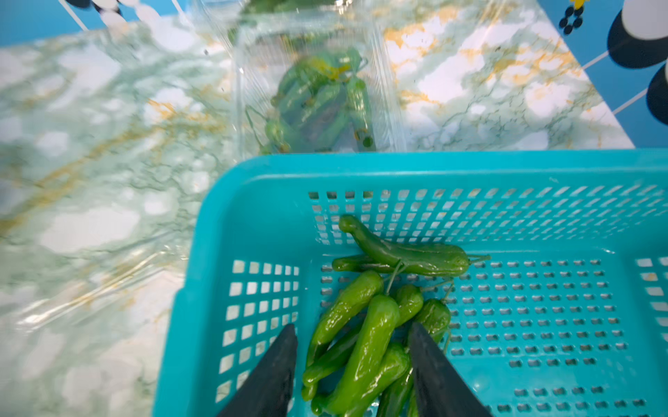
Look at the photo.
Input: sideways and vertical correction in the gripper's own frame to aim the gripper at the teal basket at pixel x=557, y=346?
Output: right 16.8 centimeters, down 9.2 centimeters
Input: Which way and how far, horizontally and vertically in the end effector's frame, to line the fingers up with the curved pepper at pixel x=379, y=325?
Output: right 1.8 centimeters, down 2.8 centimeters
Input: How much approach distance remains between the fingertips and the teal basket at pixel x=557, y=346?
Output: 5.8 centimeters
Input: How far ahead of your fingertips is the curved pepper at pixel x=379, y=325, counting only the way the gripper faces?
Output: 2.7 centimeters
